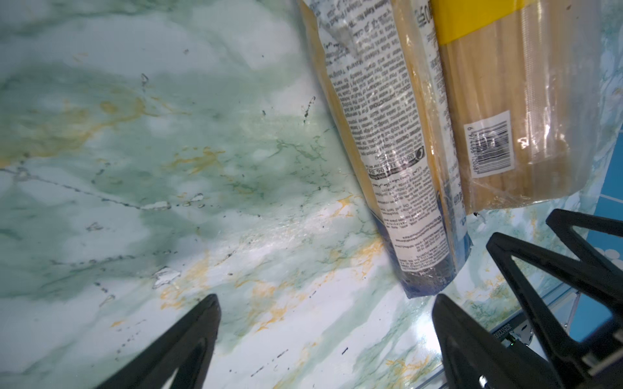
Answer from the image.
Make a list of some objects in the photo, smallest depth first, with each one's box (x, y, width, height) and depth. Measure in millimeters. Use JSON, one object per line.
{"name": "clear plastic food package", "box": [299, 0, 172, 297], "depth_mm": 100}
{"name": "clear plastic food package", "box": [432, 0, 169, 212], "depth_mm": 118}

